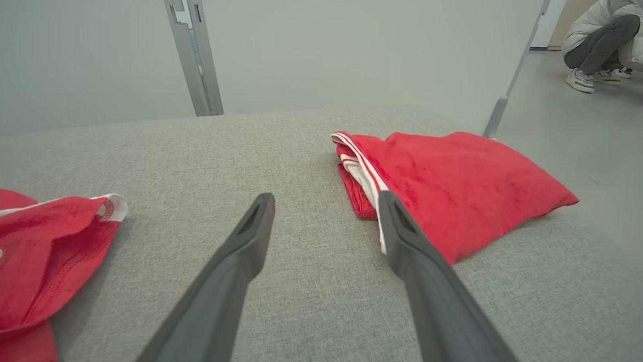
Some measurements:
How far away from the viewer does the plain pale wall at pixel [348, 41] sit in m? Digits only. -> 0.683
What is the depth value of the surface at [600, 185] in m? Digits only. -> 0.999
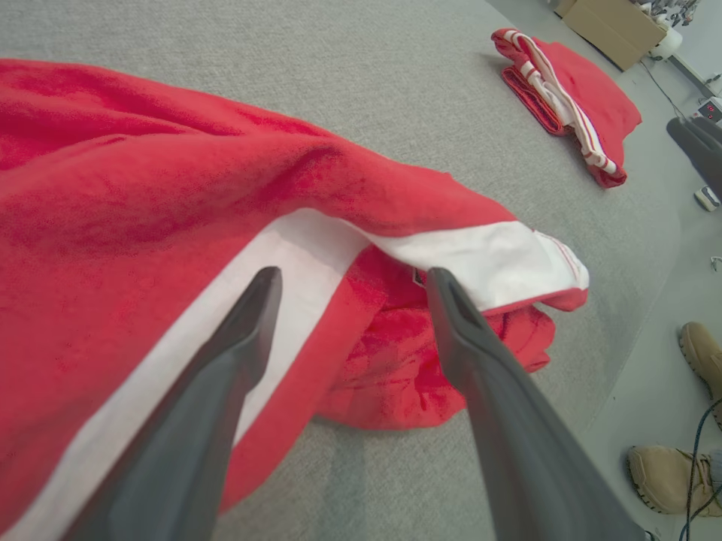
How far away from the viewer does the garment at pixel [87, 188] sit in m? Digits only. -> 0.068
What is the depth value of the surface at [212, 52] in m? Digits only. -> 0.190
